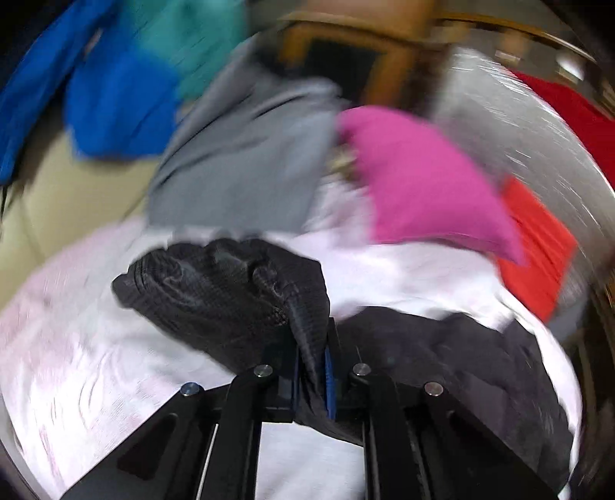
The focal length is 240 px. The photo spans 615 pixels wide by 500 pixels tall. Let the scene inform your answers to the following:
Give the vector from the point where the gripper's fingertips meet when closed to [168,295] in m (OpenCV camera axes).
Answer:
(-0.104, -0.011, 0.025)

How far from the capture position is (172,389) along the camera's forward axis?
0.540 ft

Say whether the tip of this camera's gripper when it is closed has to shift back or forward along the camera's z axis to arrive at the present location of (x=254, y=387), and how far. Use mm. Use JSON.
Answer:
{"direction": "back", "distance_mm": 64}

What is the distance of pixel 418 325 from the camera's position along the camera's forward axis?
0.876ft

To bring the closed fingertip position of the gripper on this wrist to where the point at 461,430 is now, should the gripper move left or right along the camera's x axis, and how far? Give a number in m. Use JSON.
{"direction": "right", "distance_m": 0.046}

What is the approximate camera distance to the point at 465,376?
0.735ft

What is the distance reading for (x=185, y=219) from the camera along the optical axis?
298 millimetres

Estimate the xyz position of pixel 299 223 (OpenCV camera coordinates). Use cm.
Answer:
(-1.2, -6.4, 36.9)

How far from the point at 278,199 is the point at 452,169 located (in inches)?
10.51

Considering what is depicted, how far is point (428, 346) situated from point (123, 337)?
0.341 meters

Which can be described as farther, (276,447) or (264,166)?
(264,166)

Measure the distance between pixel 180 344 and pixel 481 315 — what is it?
1.643 ft

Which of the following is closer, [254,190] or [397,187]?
[397,187]

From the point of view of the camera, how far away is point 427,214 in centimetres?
26.6

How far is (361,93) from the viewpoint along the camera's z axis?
54.9 centimetres

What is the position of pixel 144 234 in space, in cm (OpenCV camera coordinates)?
(-23.0, -4.2, 27.4)

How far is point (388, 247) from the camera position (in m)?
0.390

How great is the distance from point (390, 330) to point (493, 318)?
0.329 metres

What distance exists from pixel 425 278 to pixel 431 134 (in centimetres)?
25.2

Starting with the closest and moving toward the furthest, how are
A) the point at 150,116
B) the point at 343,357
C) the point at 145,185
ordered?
the point at 343,357
the point at 150,116
the point at 145,185

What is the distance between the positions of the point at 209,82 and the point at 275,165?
203 mm

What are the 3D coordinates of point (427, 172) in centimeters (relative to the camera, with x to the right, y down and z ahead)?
(15.9, -12.2, 26.8)

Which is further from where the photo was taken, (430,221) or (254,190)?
(254,190)

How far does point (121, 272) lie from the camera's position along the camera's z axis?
8.88 inches

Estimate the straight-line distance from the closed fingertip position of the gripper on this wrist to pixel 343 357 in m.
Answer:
0.050

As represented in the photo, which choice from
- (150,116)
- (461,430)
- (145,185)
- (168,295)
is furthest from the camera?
(145,185)

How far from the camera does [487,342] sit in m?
0.284
